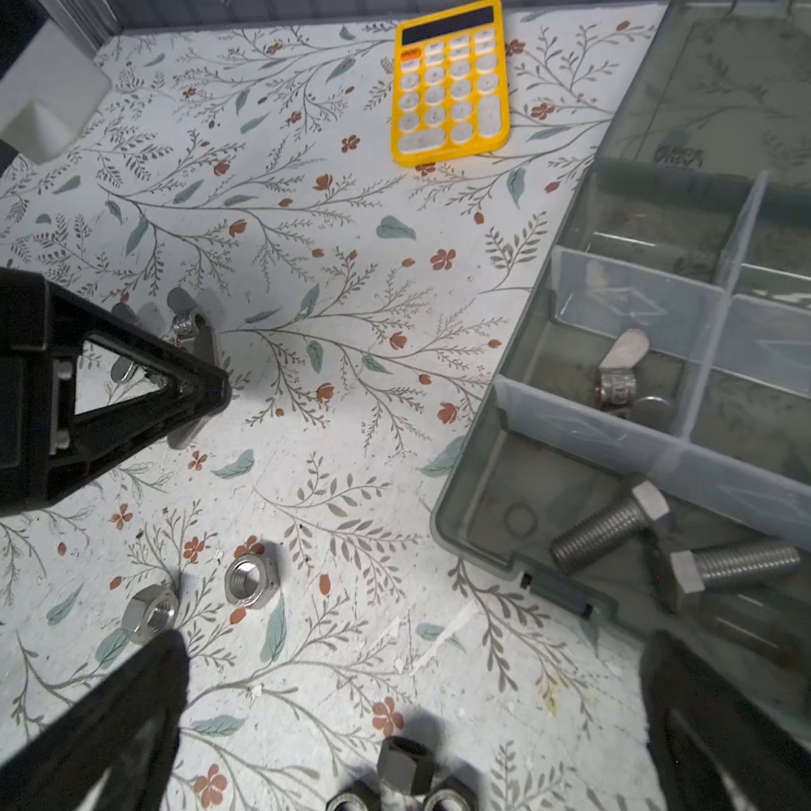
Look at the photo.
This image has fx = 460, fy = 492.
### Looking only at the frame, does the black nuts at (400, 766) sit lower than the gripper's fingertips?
yes

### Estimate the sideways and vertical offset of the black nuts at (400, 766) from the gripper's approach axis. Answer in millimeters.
left 4 millimeters and down 113 millimeters

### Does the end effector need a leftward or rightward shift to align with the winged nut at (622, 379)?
right

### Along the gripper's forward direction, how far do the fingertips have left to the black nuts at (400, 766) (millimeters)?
about 36 millimeters

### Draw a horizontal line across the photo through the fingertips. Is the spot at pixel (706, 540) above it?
yes

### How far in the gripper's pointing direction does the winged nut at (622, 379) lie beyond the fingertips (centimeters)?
about 13.1 centimeters

